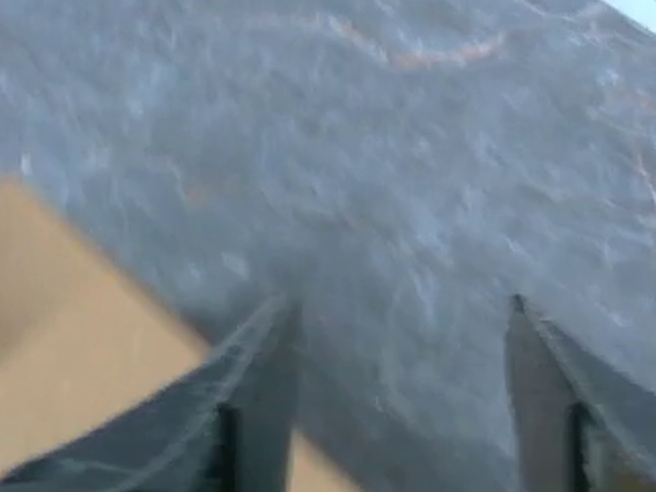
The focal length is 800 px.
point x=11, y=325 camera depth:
30.6 cm.
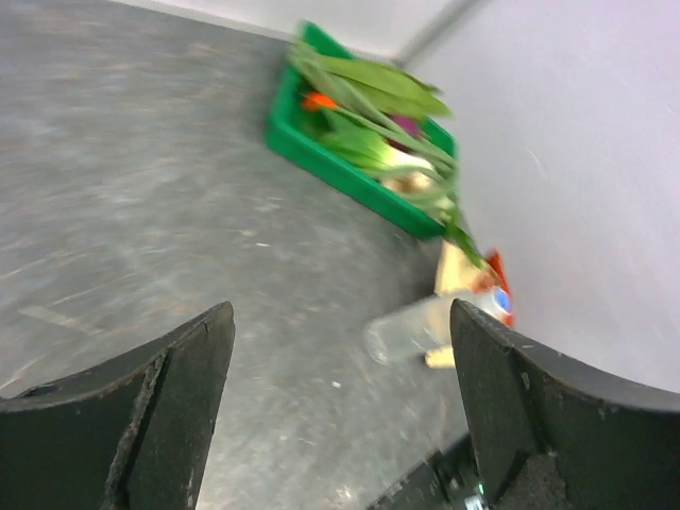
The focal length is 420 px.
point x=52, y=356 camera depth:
36.3 cm.
